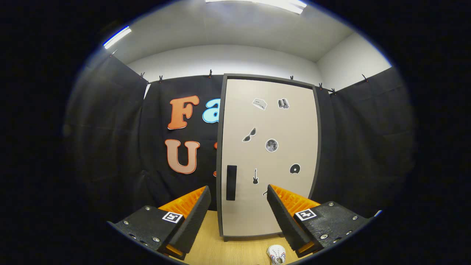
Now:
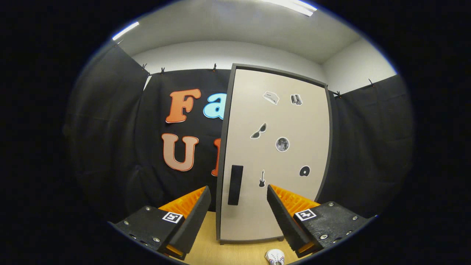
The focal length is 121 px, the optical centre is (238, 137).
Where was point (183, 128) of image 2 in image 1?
[184, 133]
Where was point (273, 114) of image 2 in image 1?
[262, 119]
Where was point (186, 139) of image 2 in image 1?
[188, 144]
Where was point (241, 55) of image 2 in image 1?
[236, 58]
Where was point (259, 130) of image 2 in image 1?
[250, 134]
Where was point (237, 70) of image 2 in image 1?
[228, 80]
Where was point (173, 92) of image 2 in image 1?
[173, 99]
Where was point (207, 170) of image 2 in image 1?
[209, 172]
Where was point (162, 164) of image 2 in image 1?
[167, 168]
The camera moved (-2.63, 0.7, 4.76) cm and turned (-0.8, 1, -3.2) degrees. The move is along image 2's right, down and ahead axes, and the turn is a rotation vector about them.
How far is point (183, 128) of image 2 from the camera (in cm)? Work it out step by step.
Match in image 1: (184, 133)
Lens distortion: small
Without the rotation = (184, 133) rotated by (0.8, -1, 3.2) degrees = (182, 128)
Parallax in x = 182 − 183 = -1 px, too small to triangulate
Depth ≈ 77.0 cm
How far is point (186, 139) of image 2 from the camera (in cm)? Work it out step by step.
Match in image 1: (188, 144)
Lens distortion: small
Without the rotation = (188, 144) rotated by (0.8, -1, 3.2) degrees = (185, 139)
Parallax in x = 185 − 186 = -1 px, too small to triangulate
Depth ≈ 75.7 cm
